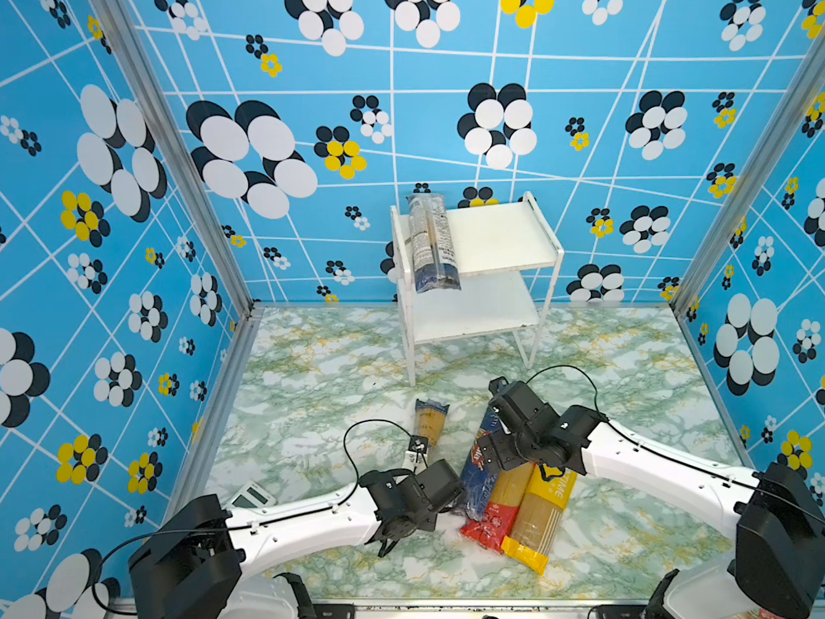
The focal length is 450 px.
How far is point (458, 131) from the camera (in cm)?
91.2
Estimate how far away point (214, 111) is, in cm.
88.3
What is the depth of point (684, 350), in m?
1.138
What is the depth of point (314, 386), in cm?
106.9
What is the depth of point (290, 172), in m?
0.980
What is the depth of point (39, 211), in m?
0.624
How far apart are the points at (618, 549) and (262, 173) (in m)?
1.038
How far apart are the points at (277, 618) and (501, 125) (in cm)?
92.6
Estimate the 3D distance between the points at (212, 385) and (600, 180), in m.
1.028
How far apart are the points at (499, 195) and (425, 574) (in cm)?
78.9
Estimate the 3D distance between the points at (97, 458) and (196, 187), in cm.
57.3
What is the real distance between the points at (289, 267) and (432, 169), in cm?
46.1
